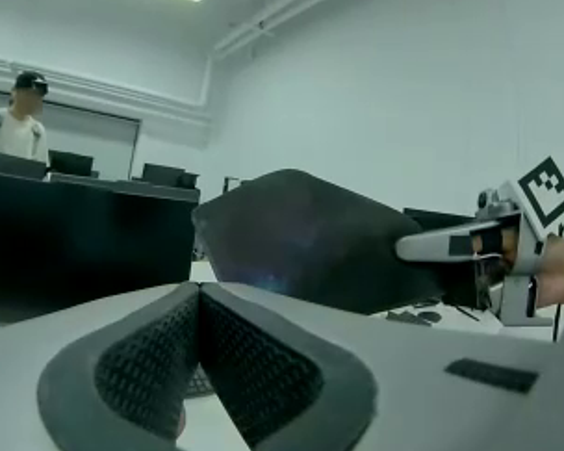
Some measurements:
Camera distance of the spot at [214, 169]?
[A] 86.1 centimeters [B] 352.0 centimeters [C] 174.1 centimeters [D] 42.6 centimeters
B
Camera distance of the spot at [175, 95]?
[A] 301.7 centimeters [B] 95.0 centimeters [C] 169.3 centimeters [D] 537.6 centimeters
A
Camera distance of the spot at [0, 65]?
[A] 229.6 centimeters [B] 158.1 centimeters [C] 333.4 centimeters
B
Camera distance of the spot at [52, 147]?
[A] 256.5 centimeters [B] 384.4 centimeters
A
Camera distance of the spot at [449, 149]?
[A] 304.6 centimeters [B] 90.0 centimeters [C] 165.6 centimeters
C
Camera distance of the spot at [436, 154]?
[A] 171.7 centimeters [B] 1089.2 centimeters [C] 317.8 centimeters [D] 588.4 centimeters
A
